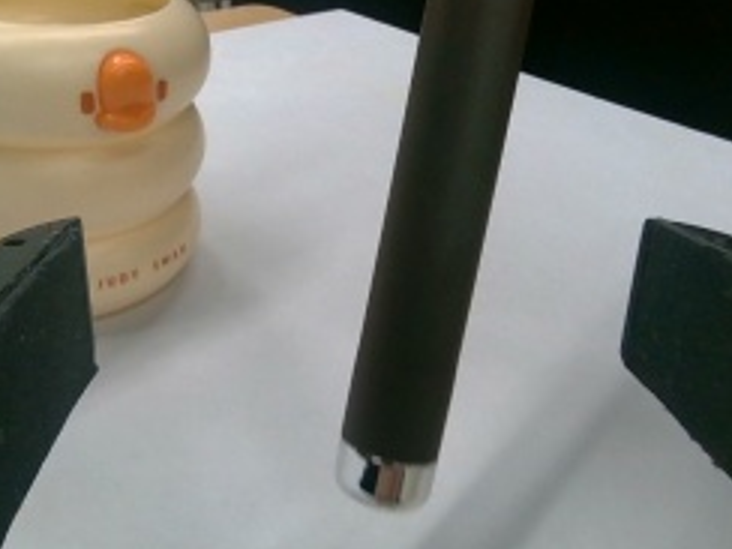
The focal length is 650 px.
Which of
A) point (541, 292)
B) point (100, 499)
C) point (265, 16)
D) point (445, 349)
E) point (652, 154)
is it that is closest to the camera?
point (445, 349)

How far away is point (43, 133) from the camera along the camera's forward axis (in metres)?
0.165

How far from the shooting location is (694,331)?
0.097 metres

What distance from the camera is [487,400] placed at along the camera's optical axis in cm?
22.3

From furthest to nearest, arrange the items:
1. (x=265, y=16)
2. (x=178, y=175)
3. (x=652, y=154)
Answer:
(x=265, y=16)
(x=652, y=154)
(x=178, y=175)

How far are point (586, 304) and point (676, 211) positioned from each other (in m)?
0.122

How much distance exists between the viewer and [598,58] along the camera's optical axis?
0.800m

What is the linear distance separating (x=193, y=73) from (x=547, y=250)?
187 millimetres

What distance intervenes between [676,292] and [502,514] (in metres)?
0.109

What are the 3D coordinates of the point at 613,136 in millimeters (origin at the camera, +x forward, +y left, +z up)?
(438, -159, 90)

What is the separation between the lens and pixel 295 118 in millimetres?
379

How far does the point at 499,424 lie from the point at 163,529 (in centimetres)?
10.9

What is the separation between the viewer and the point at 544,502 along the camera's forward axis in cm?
19.5

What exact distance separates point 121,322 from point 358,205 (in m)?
0.133

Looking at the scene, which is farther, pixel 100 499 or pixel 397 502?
pixel 100 499

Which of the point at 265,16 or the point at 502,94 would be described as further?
the point at 265,16

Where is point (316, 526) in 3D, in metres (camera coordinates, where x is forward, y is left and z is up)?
(0.172, 0.013, -0.066)

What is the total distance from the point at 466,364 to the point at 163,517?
11.6cm

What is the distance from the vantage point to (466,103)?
11.2 cm

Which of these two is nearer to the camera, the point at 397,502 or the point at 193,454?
the point at 397,502

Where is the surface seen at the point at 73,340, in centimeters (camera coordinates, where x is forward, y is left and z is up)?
(9.1, 4.3, -1.0)

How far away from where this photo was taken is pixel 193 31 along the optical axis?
191 mm

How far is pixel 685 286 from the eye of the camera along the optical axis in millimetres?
98
